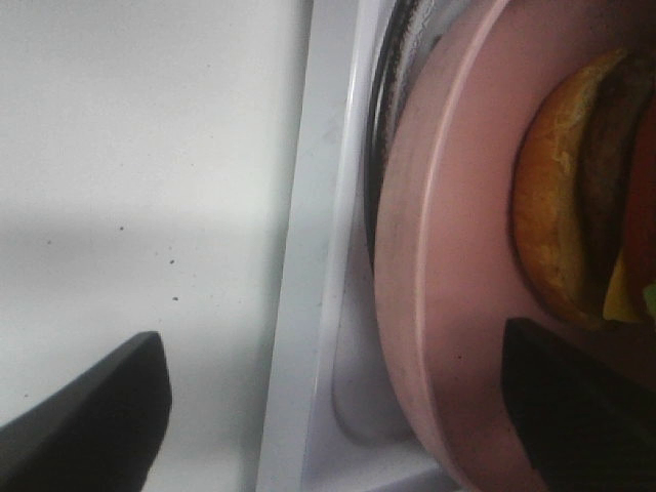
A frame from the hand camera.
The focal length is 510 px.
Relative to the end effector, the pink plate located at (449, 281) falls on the right.
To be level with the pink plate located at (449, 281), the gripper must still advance 6.2 centimeters.
